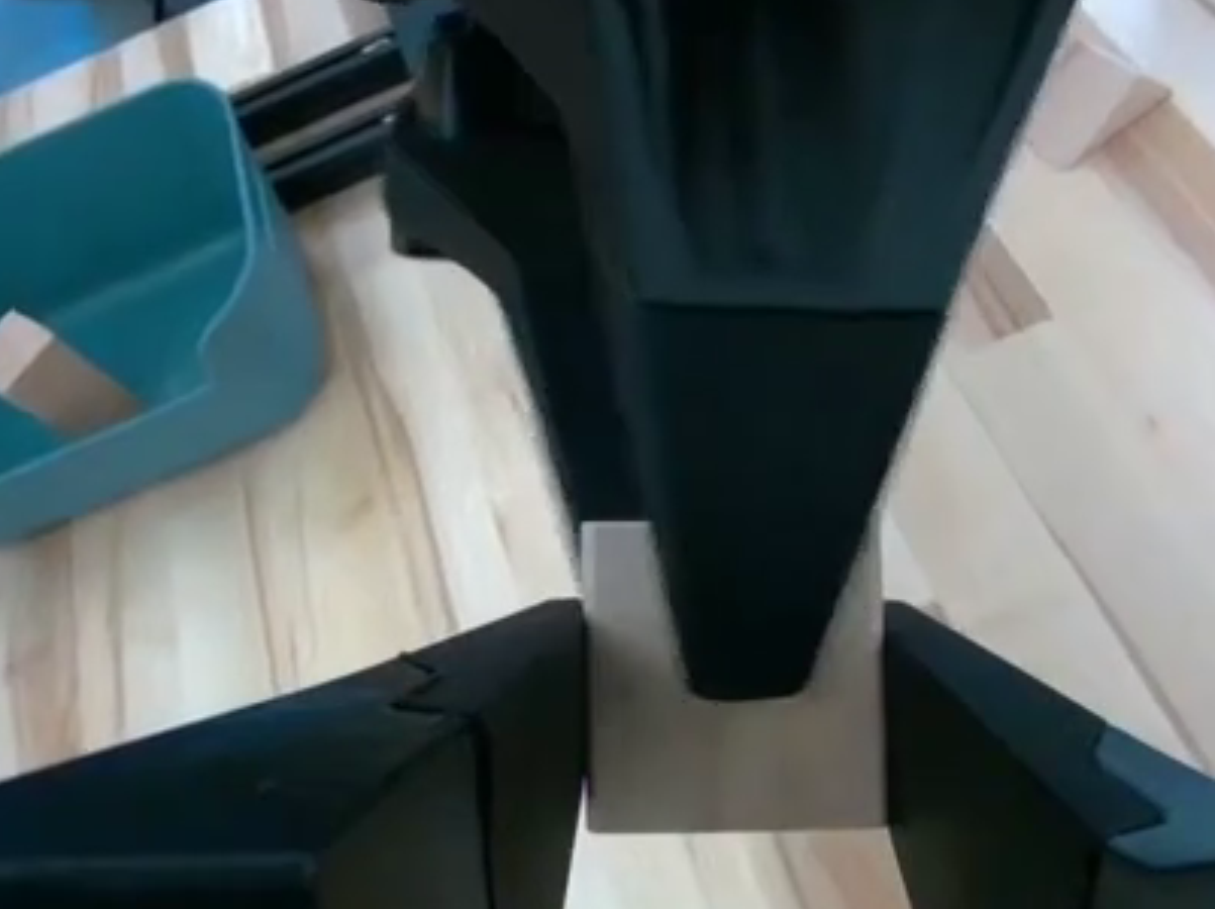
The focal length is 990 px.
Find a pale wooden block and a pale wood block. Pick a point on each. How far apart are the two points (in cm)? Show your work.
Pale wooden block: at (1095, 95), depth: about 39.7 cm
Pale wood block: at (25, 365), depth: about 37.0 cm
Offset in the image plane: about 43.4 cm
Depth offset = 39.7 - 37.0 = 2.7 cm
Total distance = sqrt(offset in the image plane^2 + depth offset^2) = sqrt(43.4^2 + 2.7^2) = 43.5 cm
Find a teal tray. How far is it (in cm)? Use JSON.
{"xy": [113, 231], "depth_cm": 44.3}
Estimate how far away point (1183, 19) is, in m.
0.408
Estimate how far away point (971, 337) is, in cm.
36.1
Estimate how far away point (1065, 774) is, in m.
0.067
